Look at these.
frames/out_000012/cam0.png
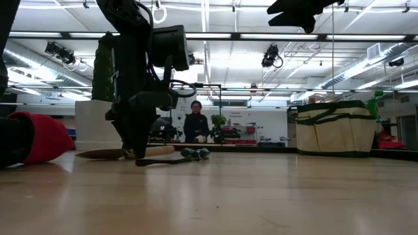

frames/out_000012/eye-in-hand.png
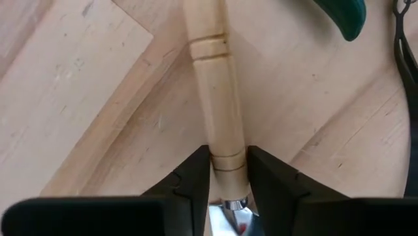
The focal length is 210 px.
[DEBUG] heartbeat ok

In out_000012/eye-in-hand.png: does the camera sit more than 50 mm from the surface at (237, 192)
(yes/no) Yes
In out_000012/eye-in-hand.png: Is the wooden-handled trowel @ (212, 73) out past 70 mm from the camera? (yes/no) Yes
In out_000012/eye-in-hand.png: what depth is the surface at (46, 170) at Roughly 107 mm
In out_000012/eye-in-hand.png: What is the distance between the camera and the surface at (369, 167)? Roughly 119 mm
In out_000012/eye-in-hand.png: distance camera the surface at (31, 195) Roughly 109 mm
